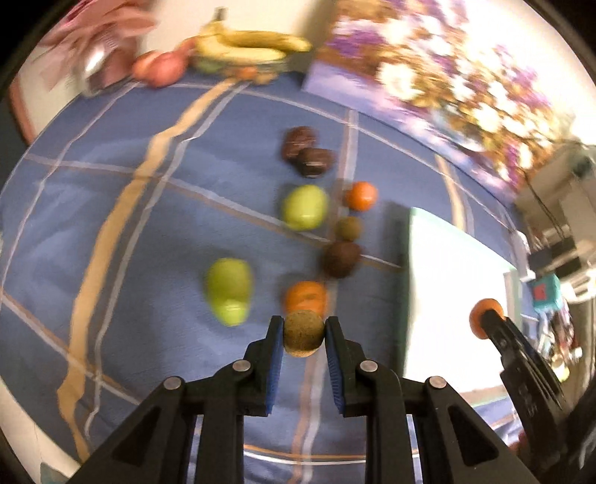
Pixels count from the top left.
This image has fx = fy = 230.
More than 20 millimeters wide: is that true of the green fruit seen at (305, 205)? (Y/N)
Y.
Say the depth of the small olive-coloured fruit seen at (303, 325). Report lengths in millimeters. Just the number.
113
